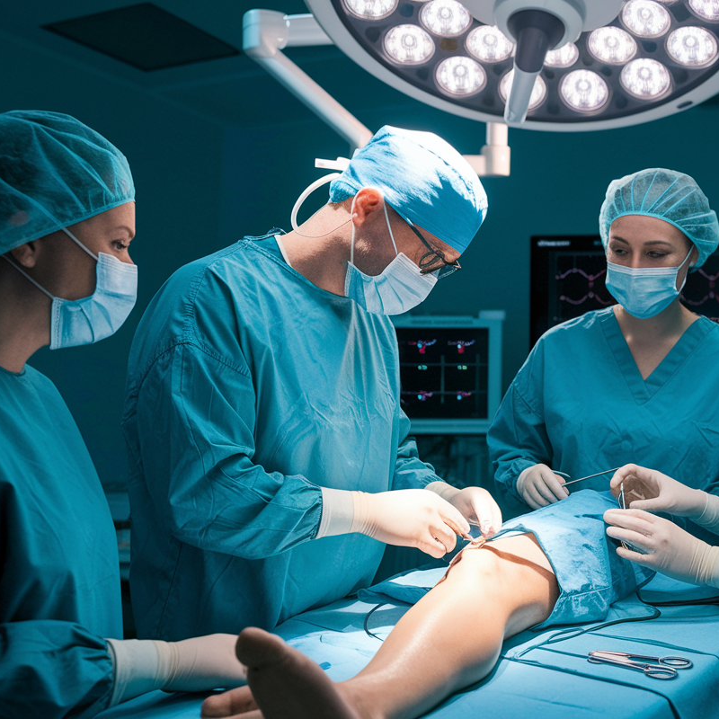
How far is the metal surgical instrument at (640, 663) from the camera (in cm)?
117.6
